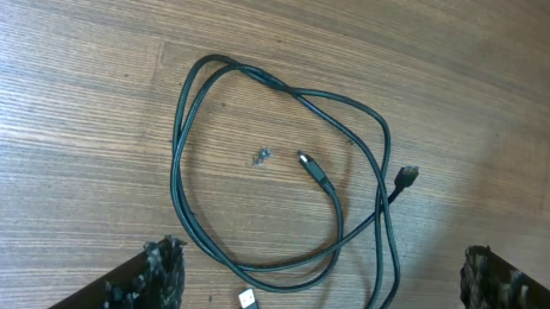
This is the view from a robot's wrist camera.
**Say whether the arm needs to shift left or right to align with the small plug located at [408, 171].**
Easy: right.

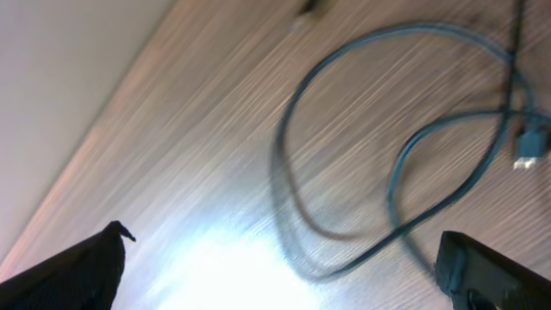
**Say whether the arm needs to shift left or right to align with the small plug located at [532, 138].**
Easy: right.

